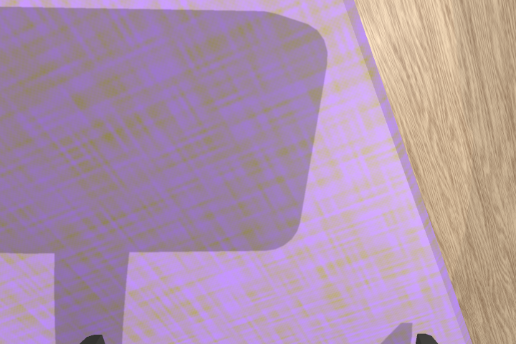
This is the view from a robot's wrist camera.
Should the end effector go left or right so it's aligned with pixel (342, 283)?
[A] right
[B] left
A
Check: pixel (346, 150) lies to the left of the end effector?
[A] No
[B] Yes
A
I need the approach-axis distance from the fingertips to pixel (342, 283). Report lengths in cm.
0.7 centimetres
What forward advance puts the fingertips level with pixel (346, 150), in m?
0.007 metres
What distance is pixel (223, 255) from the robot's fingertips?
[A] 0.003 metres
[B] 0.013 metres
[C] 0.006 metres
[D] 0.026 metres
D
